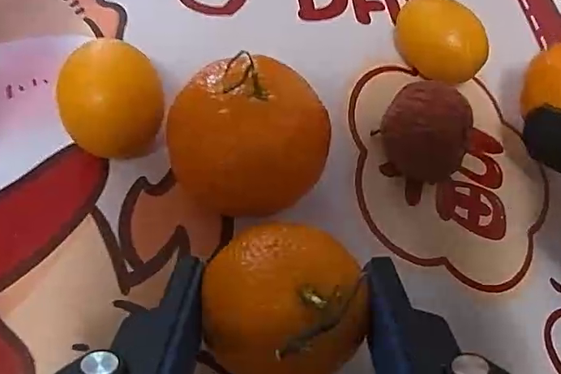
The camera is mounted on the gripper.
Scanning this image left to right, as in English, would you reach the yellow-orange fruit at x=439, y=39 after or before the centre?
after
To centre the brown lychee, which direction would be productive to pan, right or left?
right
